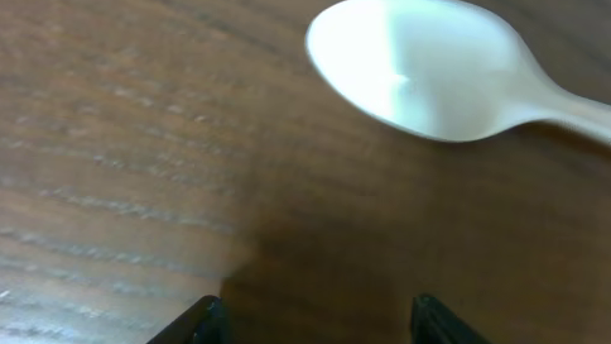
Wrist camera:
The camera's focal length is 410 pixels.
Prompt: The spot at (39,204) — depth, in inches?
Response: 3.9

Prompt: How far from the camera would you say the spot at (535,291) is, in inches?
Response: 4.4

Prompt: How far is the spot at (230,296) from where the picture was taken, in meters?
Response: 0.102

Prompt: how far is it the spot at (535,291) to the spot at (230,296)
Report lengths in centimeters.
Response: 8.3

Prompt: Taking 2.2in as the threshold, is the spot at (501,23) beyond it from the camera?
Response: yep

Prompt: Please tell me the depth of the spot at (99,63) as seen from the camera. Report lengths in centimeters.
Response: 10.5

